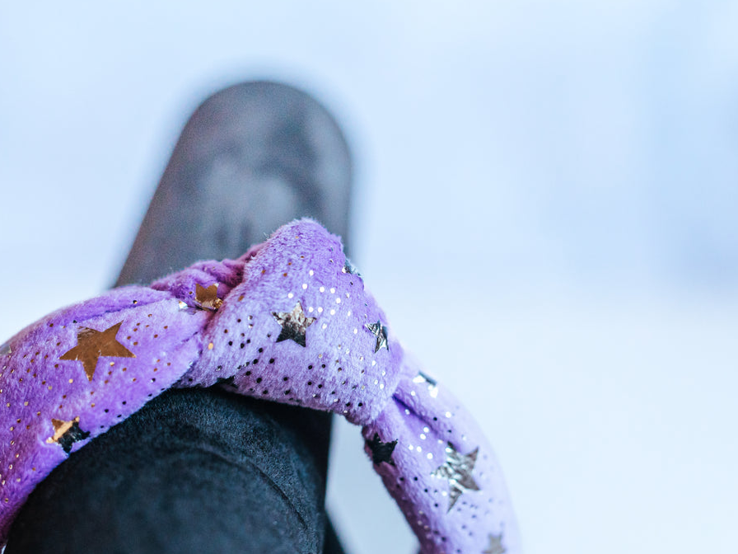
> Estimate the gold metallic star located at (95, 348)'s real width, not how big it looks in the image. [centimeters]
1.3 cm
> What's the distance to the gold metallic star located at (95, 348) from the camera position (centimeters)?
28.9 cm
